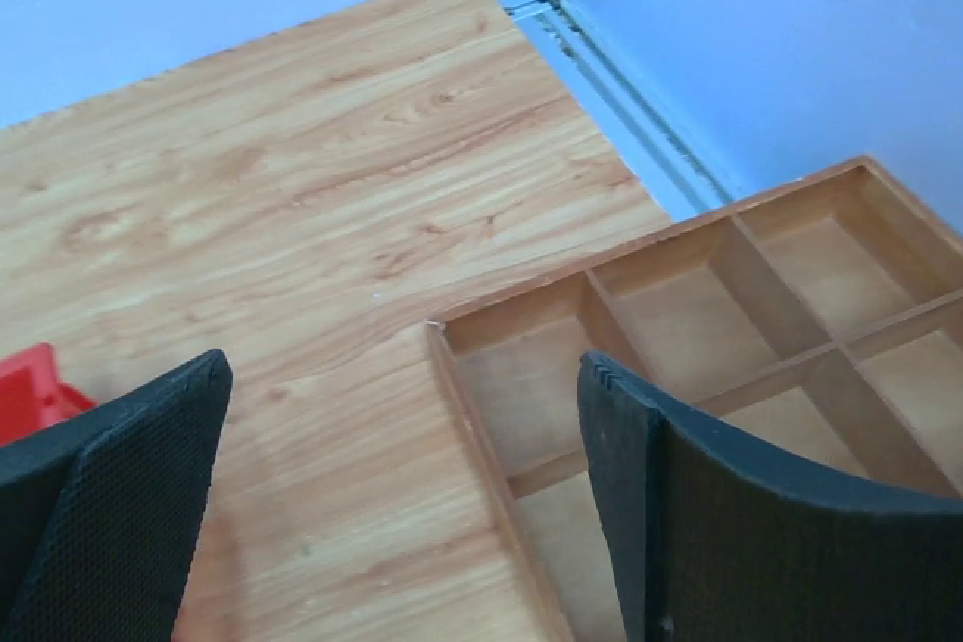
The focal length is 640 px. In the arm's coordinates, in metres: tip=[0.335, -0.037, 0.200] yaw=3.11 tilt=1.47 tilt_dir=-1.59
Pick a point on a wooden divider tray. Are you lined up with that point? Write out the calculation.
Wooden divider tray: pixel (806, 309)
Where the gripper would land if lowered vertically: (467, 548)
Gap right in the picture ~ 0.169 m
Gap up in the picture ~ 0.093 m
Picture right, in the arm's axes = (cos(yaw), sin(yaw)) = (cos(3.11), sin(3.11)) = (-1.000, 0.032)
Picture up, in the arm's axes = (-sin(yaw), cos(yaw)) = (-0.032, -1.000)
Move = gap right * picture right + gap up * picture up = 0.169 * (-1.000, 0.032) + 0.093 * (-0.032, -1.000) = (-0.172, -0.088) m
Goal = tip + move = (0.335, -0.037) + (-0.172, -0.088) = (0.163, -0.125) m
Length of the move = sqrt((-0.172)**2 + (-0.088)**2) = 0.193 m
Lined up (within 0.02 m)? 0.193 >= 0.02, so no
